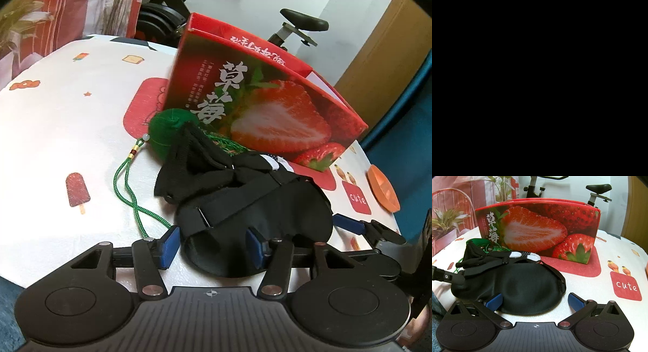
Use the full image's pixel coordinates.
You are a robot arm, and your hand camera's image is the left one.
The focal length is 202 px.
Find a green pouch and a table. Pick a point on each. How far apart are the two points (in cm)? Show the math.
Green pouch: pixel (170, 130), depth ≈ 17.8 cm
Table: pixel (67, 130), depth ≈ 18.4 cm
Offset across the image ≈ 13.0 cm
Depth offset = 18.4 - 17.8 = 0.6 cm
Total distance = √(offset across the image² + depth offset²) = √(13.0² + 0.6²) = 13.0 cm
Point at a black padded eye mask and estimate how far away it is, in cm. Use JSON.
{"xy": [258, 214], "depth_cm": 18.6}
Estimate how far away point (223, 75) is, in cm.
19.3
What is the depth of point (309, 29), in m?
0.652
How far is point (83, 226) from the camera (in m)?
0.139
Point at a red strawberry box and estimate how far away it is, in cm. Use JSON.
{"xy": [258, 108], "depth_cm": 22.9}
